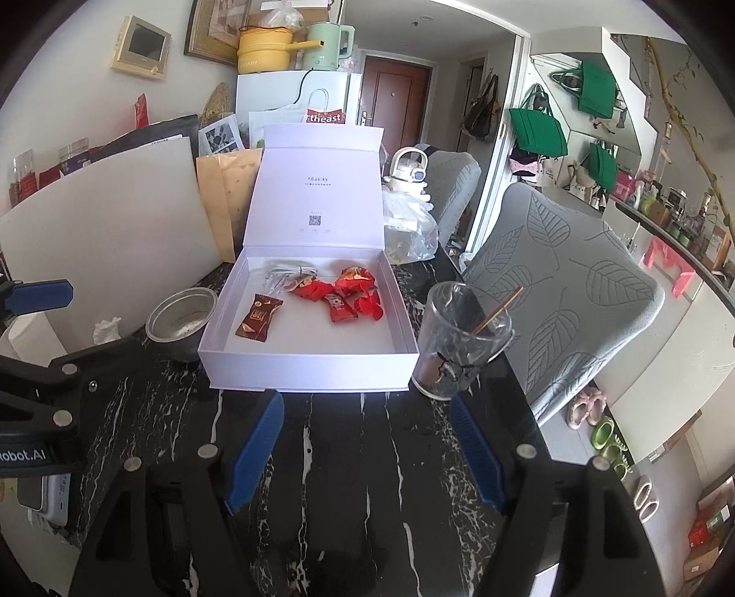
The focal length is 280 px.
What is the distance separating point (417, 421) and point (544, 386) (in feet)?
0.944

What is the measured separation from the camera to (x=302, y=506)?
19.9 centimetres

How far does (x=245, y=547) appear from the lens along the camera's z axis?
15.9cm

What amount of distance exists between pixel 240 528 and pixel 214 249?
1.412ft

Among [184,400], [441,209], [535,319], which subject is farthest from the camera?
[441,209]

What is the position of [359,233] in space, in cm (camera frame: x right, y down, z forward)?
(-1.0, -13.5, 43.4)

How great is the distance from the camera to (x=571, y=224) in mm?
444

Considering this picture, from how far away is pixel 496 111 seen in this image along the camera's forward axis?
1.568 m

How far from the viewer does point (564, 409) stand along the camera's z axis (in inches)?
46.91

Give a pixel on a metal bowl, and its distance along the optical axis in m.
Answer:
[182, 324], 0.321 m

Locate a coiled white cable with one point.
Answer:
[287, 271]

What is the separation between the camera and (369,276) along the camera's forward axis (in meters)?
0.403

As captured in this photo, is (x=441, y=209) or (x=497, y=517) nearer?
(x=497, y=517)

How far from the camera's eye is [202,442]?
0.224 metres

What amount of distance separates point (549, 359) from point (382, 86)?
13.414ft

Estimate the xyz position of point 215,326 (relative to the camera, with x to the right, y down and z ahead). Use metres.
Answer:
(-0.169, 0.009, 0.286)

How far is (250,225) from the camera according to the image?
0.407m

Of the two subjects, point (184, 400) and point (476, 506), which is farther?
point (184, 400)

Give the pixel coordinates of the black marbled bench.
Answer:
[349,482]

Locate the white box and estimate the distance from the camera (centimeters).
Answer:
(303, 368), 26.5 centimeters

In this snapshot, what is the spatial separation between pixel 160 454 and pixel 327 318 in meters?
0.272

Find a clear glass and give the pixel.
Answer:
[460,340]
